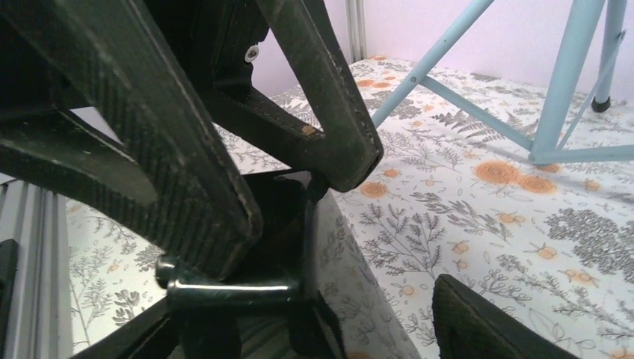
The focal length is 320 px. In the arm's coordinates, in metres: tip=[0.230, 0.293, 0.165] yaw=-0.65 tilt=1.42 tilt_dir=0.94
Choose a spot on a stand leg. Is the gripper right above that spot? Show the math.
Stand leg: pixel (555, 116)
Where the gripper would land: (324, 296)
Gap right in the image ≈ 0.194 m
Gap up in the image ≈ 0.209 m
Image right, in the arm's axes = (cos(yaw), sin(yaw)) = (cos(-0.65), sin(-0.65)) = (0.796, -0.605)
Image up, in the arm's axes = (-sin(yaw), cos(yaw)) = (0.605, 0.796)
Move = gap right × image right + gap up × image up = 0.194 × (0.796, -0.605) + 0.209 × (0.605, 0.796) = (0.281, 0.049) m
Target = tip + move = (0.230, 0.293) + (0.281, 0.049) = (0.511, 0.342) m
Distance to move = √(0.281² + 0.049²) = 0.285 m
Lined up (within 0.02 m)? 0.285 ≥ 0.02, so no
